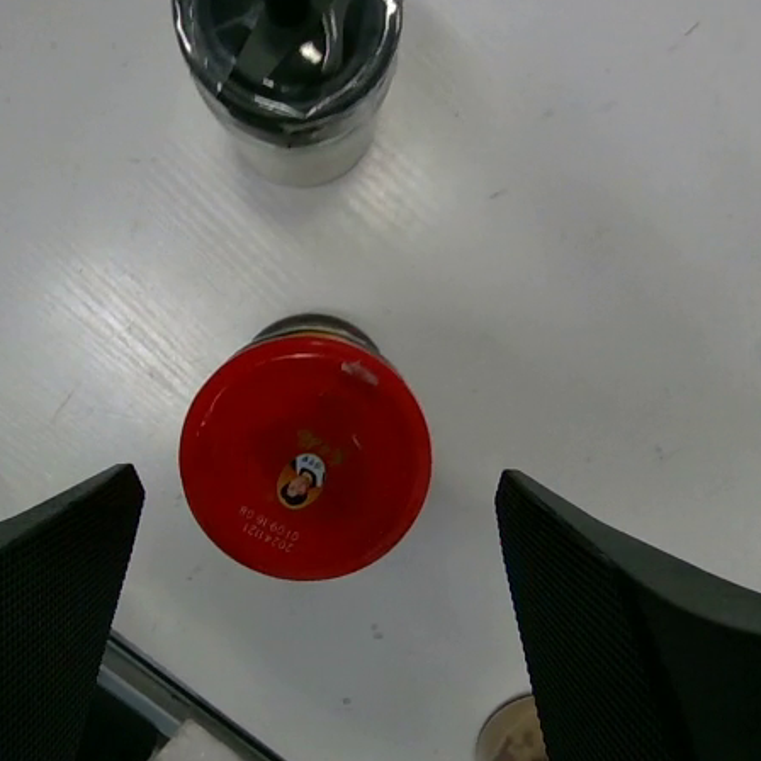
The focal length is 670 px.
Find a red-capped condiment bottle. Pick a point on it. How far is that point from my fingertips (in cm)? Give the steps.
Where the fingertips would meet: at (314, 479), depth ≈ 14.9 cm
Red-capped condiment bottle: at (306, 459), depth ≈ 16.8 cm
Ahead = object depth − fingertip depth = 16.8 − 14.9 = 1.9 cm
Right of the fingertips ≈ -0.3 cm
Down from the fingertips ≈ -0.3 cm
Total distance = √(ahead² + right² + down²) = √(1.9² + (-0.3)² + (-0.3)²) = 1.9 cm
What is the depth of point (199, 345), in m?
0.295
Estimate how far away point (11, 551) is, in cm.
9.5
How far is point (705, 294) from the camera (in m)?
0.297
